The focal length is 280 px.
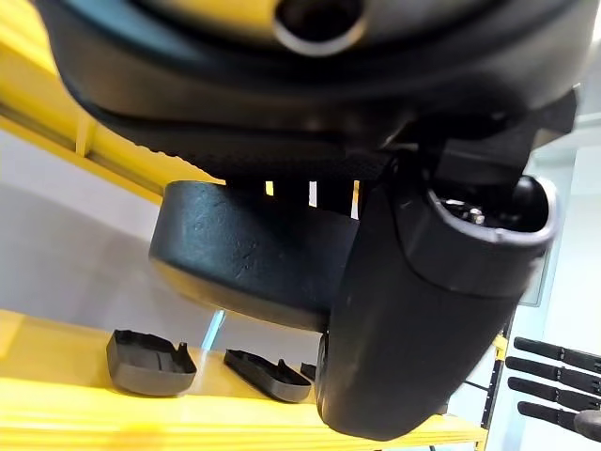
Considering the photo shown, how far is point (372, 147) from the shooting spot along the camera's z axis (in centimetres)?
6.3

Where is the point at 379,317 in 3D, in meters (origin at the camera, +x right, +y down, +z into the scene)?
(0.016, 0.020, 0.070)

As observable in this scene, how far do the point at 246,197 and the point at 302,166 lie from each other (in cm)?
2.5

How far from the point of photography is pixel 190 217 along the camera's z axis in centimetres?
9.1

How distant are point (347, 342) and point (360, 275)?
0.020 meters

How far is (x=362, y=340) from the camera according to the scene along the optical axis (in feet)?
0.249

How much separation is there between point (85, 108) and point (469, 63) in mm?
75

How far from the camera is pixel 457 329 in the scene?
68 mm

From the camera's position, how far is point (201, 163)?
77 millimetres

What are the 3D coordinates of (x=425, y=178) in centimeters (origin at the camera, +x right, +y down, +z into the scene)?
(2.4, -1.3, 6.1)

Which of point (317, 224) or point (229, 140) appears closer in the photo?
point (229, 140)

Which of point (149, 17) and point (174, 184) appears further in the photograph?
point (174, 184)

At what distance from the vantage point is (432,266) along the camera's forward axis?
62 mm

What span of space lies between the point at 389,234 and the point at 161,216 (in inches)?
2.85

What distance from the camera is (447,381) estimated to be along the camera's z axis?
0.076 m

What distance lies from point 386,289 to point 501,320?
0.100 feet

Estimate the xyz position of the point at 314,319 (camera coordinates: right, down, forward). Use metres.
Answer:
(0.000, 0.027, 0.093)

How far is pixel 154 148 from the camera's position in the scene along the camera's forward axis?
0.220 feet

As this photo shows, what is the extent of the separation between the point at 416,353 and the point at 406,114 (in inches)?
2.21

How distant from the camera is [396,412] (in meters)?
0.083

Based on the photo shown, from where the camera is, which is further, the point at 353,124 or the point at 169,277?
the point at 169,277
